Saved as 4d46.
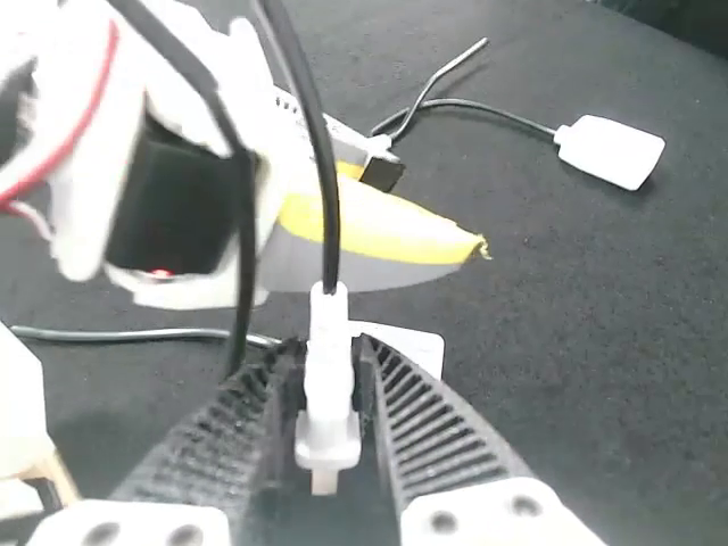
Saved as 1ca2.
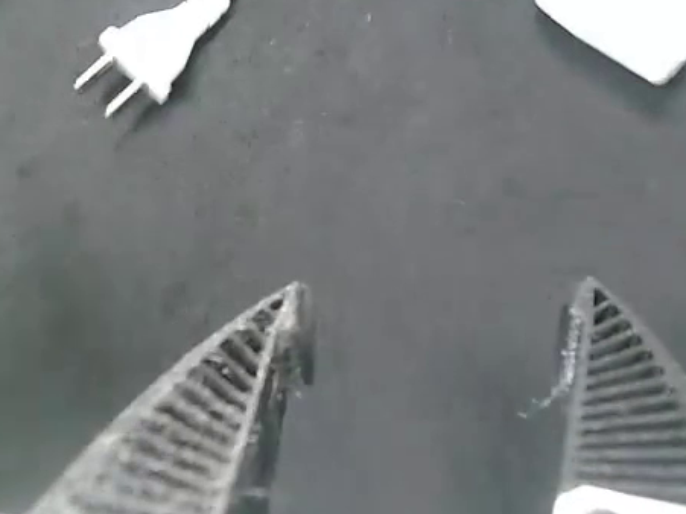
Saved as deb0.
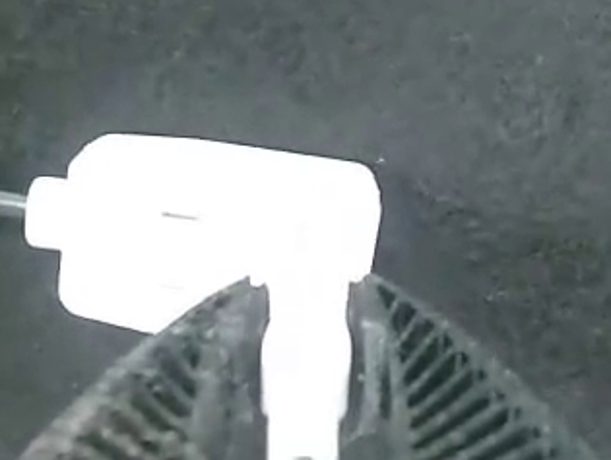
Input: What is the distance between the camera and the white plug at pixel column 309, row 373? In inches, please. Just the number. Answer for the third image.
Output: 4.7
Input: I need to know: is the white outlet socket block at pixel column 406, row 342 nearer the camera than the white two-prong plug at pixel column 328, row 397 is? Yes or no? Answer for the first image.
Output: No
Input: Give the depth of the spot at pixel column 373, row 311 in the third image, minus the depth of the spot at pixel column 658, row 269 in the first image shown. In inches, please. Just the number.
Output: -5.2
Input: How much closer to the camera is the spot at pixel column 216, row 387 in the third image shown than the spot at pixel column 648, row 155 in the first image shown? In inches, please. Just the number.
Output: 7.1
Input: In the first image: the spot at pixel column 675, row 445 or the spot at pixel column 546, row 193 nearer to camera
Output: spot at pixel column 675, row 445
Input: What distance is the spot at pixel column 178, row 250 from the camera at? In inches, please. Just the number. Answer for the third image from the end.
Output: 4.1
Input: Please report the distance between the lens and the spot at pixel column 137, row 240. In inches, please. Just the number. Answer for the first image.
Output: 4.0
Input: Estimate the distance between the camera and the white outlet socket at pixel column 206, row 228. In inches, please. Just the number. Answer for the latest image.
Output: 5.4
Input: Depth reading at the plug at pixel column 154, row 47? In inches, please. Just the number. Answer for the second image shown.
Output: 8.3
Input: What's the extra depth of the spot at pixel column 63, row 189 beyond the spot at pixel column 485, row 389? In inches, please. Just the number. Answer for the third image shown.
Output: 1.5
